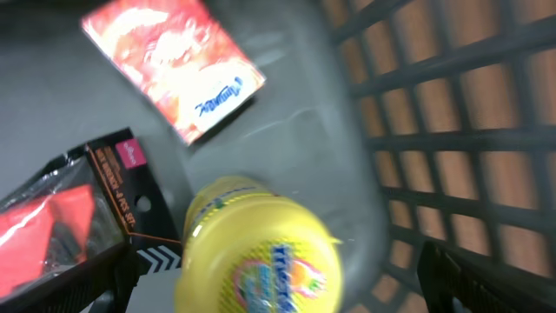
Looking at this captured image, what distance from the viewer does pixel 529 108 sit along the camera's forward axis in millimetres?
97

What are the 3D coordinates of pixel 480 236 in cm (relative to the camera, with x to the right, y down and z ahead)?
(9.8, 3.8, 13.5)

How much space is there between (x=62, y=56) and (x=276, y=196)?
138mm

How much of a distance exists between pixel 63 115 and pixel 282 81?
125mm

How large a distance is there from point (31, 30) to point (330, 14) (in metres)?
0.158

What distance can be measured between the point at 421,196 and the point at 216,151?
123mm

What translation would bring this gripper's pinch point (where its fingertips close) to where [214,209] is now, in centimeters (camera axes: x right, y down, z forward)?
(-2.2, -1.5, 0.6)

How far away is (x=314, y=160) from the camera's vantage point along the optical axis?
19.1 centimetres

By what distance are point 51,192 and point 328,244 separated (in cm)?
14.1

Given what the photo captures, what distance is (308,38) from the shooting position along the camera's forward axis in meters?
0.178

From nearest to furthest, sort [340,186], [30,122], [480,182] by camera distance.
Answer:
[480,182] < [30,122] < [340,186]

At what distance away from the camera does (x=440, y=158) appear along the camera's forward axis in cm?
13.9

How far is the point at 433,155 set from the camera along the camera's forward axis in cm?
14.2

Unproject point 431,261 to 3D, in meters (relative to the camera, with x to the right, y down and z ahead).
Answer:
(0.047, 0.032, 0.087)

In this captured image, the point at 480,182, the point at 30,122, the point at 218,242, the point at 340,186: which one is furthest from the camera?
the point at 340,186

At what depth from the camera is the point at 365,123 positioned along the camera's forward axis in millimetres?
179

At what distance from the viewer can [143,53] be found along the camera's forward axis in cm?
13.1

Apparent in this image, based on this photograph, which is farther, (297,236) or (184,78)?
(184,78)

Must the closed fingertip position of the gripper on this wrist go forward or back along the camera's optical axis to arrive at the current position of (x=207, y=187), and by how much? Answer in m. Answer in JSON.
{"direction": "forward", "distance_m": 0.072}

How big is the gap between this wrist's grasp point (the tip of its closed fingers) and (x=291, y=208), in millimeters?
17

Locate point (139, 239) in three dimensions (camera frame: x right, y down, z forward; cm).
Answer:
(-7.6, 4.5, 15.4)

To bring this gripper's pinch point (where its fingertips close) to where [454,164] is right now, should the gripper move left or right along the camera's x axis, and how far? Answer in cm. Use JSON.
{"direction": "right", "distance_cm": 8.5}

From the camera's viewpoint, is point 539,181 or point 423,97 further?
point 423,97

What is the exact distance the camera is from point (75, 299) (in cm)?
6.8

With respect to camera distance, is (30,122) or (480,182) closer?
(480,182)

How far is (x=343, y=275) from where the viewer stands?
0.655ft

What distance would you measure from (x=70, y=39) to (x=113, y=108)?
0.040 metres
